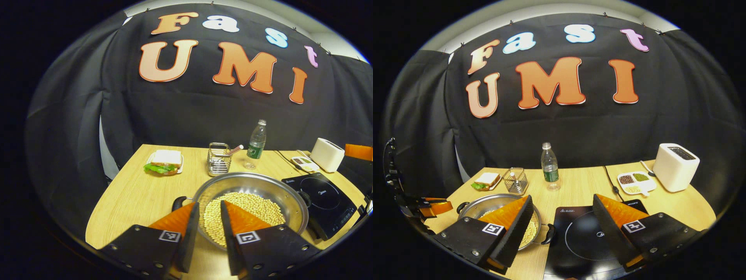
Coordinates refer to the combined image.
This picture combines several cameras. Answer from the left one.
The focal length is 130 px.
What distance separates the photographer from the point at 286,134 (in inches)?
26.44

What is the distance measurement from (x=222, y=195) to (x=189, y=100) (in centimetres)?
55.0

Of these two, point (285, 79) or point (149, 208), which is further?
point (285, 79)

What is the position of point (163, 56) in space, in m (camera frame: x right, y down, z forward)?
(-0.157, -0.533, 0.550)

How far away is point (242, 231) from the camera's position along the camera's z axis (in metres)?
0.067

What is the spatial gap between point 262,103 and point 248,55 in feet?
1.151

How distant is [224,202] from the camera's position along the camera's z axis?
0.434ft

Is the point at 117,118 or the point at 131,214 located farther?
the point at 117,118

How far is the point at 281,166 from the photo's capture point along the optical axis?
1.482 feet

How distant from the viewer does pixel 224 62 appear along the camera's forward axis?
524 millimetres

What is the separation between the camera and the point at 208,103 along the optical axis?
642mm

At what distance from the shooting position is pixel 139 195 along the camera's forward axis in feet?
0.985

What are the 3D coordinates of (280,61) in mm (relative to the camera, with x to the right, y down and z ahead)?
(550, -582, 460)

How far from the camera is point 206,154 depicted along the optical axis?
581 millimetres

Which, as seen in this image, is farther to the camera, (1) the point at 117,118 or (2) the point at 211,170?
(1) the point at 117,118

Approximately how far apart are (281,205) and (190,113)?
2.087 feet

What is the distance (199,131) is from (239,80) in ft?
1.328
